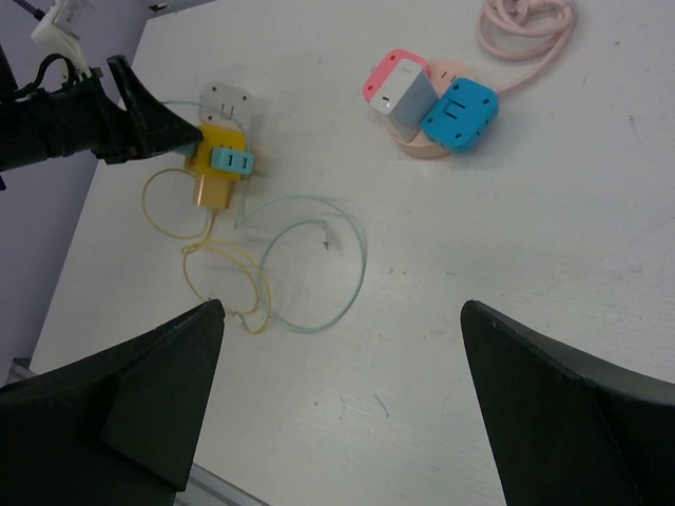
**Depth to the point at x=264, y=314, please. Round it.**
50cm.

**Is the point at x=308, y=267 nearer the camera than the point at x=189, y=298 is?**
Yes.

**What's the depth to the point at x=273, y=138? Round it.**
56cm.

**How far into the scene is the point at x=305, y=225, counting from the camera? Round it.**
50cm.

**Length of the straight line joining the point at x=308, y=267 and the point at x=305, y=225? Round it.**
5cm.

